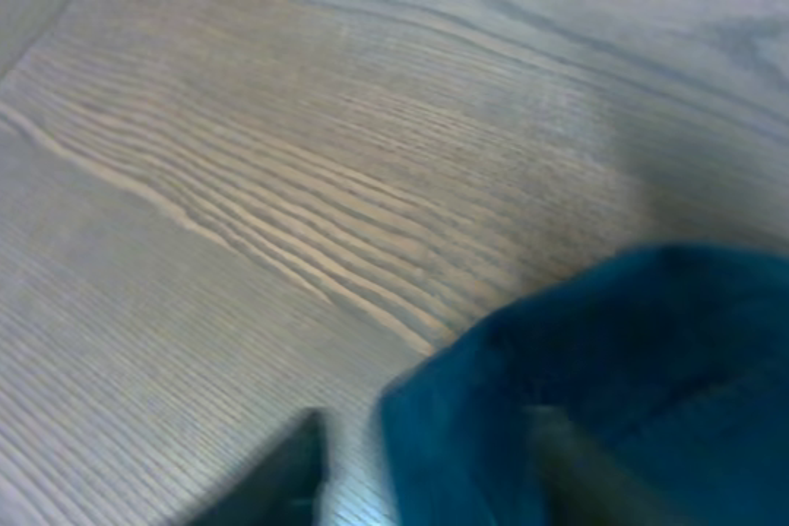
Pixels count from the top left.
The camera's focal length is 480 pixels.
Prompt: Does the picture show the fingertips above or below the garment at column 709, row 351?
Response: Below.

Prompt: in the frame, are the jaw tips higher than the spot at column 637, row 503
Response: Yes.

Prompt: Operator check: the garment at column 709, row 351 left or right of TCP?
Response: Right.

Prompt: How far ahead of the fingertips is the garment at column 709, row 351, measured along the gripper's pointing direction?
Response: 0.114 m.

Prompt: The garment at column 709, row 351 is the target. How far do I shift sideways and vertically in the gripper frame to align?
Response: 0.133 m right, then 0.065 m down.

